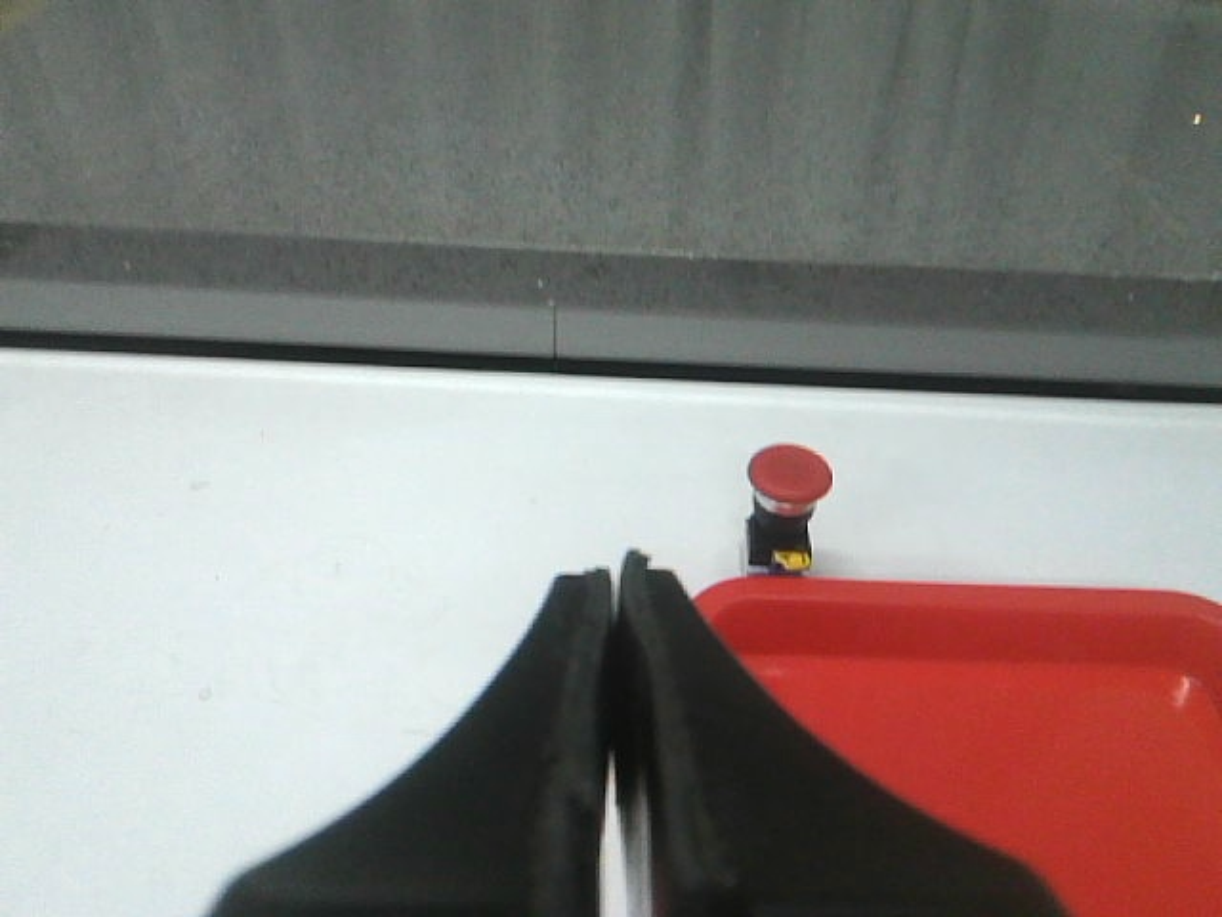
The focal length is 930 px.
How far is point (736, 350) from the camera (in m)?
0.597
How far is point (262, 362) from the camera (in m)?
0.601
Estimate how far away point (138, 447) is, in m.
0.536
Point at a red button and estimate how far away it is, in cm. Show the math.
Location: (787, 472)
Edge pixels: (749, 473), (831, 473)
Span in the image = 831 - 749 = 82 px
Physical span ≈ 3.7 cm
Distance from the camera = focal length * physical span / span in the image = 930 * 3.7 / 82 = 42.0 cm
